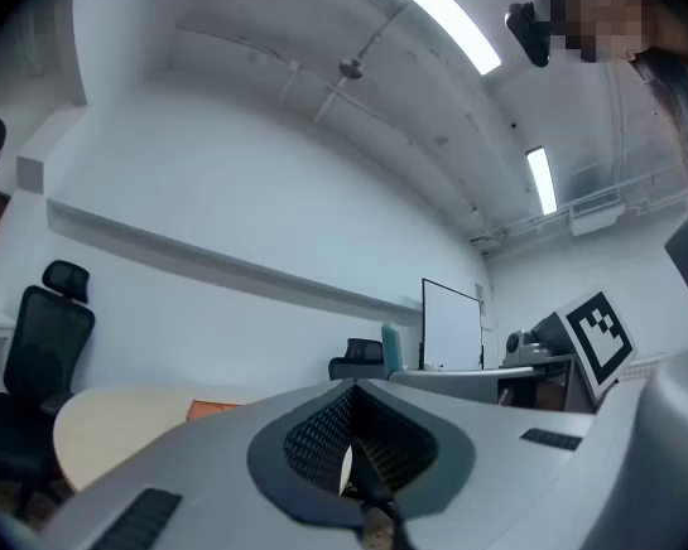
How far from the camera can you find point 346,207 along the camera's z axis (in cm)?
156.9

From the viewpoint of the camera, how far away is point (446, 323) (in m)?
1.595

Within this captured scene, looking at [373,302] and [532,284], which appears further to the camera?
[532,284]

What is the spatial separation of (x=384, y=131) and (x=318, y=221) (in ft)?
4.416

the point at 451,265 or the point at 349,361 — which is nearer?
the point at 349,361

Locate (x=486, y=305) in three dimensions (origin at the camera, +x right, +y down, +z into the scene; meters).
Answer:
(2.640, 0.558, 2.969)

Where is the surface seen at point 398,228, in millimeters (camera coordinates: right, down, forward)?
(561, -485, 1908)

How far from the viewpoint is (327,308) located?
138.2 cm

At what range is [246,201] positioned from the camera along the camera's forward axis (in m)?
1.104

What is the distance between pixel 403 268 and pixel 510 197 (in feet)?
8.027

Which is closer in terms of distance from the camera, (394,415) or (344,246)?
(394,415)

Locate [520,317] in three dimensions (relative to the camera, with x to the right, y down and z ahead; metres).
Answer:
(3.365, 0.782, 2.744)

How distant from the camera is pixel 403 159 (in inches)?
79.78

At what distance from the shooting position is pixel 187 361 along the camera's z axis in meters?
0.827

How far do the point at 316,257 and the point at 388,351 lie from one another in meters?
1.170

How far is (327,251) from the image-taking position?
1346mm

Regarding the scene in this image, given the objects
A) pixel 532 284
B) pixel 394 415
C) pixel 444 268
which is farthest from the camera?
pixel 532 284

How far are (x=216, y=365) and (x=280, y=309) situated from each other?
0.511 metres

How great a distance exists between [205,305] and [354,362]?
0.976 metres

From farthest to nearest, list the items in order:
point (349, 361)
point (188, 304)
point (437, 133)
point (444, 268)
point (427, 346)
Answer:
1. point (444, 268)
2. point (437, 133)
3. point (427, 346)
4. point (349, 361)
5. point (188, 304)

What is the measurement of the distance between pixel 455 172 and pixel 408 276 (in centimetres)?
173.8

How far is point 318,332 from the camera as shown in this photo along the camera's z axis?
51.03 inches

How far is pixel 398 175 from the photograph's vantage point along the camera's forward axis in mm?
2247
